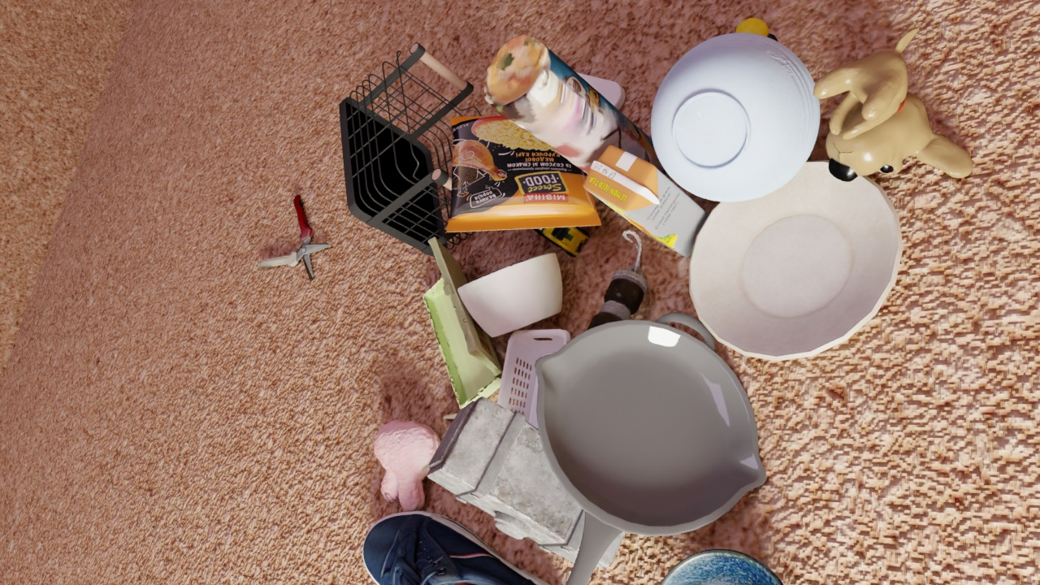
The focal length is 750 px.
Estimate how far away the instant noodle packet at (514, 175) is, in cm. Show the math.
Endpoints: (446, 222), (601, 222)
True span ≈ 17.6 cm
Apparent span = 601 - 446 = 155 px
Depth = focal length * true span / apparent span = 750 * 17.6 / 155 = 85.2 cm
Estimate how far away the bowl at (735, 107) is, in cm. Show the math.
Endpoints: (650, 116), (820, 116)
True span ≈ 14.9 cm
Apparent span = 820 - 650 = 170 px
Depth = focal length * true span / apparent span = 750 * 14.9 / 170 = 65.7 cm
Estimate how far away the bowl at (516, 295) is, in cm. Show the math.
Endpoints: (469, 314), (562, 277)
True span ≈ 11.0 cm
Apparent span = sqrt((562 - 469)^2 + (314 - 277)^2) = 100 px
Depth = focal length * true span / apparent span = 750 * 11.0 / 100 = 82.5 cm
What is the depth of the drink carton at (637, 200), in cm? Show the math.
Endpoints: (594, 160), (696, 236)
True span ≈ 12.5 cm
Apparent span = sqrt((696 - 594)^2 + (236 - 160)^2) = 127 px
Depth = focal length * true span / apparent span = 750 * 12.5 / 127 = 73.8 cm
